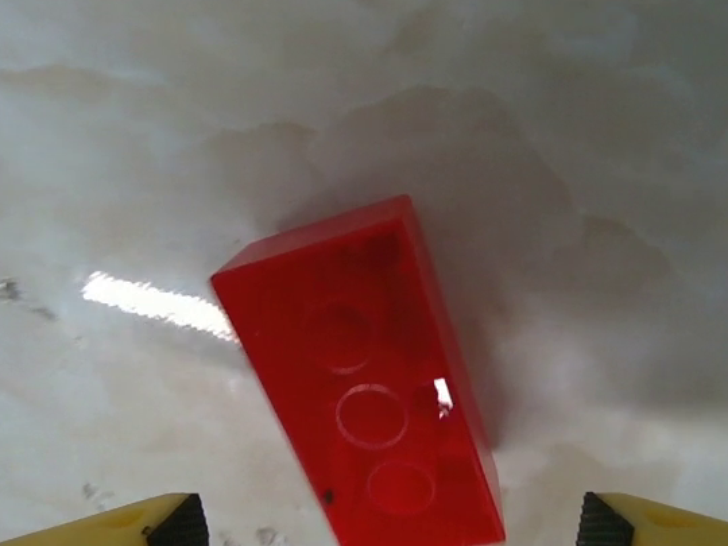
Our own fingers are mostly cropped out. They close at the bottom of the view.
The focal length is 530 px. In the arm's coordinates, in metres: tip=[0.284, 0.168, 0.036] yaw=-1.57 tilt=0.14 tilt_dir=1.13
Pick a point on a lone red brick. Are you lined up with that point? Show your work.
Lone red brick: pixel (364, 409)
Spot straight below the gripper: (397, 504)
Gap right in the picture ~ -0.006 m
Gap up in the picture ~ 0.020 m
Picture right, in the arm's axes = (cos(yaw), sin(yaw)) = (cos(-1.57), sin(-1.57)) = (0.001, -1.000)
Picture up, in the arm's axes = (-sin(yaw), cos(yaw)) = (1.000, 0.001)
Move = gap right * picture right + gap up * picture up = -0.006 * (0.001, -1.000) + 0.020 * (1.000, 0.001) = (0.020, 0.006) m
New position = tip + move = (0.284, 0.168) + (0.020, 0.006) = (0.304, 0.174) m
Distance to move = sqrt(0.020**2 + 0.006**2) = 0.021 m
Lined up (within 0.02 m)? 0.021 >= 0.02, so no
